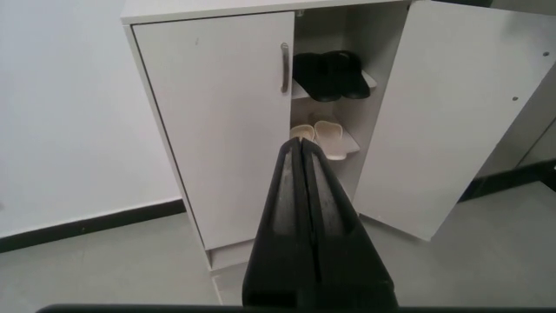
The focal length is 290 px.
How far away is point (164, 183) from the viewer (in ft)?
3.426

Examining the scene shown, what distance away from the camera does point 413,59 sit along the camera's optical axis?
0.608 m

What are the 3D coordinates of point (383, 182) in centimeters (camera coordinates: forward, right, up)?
(84.5, 32.0, -6.6)

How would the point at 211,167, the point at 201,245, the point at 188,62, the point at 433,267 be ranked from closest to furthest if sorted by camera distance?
the point at 188,62, the point at 211,167, the point at 201,245, the point at 433,267

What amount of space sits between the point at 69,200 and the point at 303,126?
83.9cm

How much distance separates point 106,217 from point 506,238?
155.6 centimetres

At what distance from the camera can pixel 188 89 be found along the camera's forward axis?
0.501 meters

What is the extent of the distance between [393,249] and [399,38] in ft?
2.553

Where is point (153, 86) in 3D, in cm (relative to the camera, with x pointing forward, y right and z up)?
(47.6, -20.7, 12.4)

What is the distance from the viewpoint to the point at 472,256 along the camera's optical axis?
3.466ft

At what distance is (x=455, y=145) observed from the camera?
0.669m

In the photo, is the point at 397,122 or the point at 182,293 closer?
the point at 397,122

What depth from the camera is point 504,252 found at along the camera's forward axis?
1.070m

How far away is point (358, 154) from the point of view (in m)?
0.901

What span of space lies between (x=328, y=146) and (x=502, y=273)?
80.9cm

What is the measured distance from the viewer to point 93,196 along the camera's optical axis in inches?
38.92

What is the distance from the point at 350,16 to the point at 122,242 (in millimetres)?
1099

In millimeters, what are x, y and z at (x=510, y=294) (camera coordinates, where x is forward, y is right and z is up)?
(959, 802, -460)

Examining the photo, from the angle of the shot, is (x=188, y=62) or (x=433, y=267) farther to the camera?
(x=433, y=267)

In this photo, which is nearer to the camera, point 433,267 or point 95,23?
point 95,23

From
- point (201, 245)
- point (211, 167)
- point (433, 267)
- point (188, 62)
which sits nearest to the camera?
point (188, 62)

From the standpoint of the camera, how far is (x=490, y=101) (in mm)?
576

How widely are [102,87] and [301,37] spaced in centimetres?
56.7
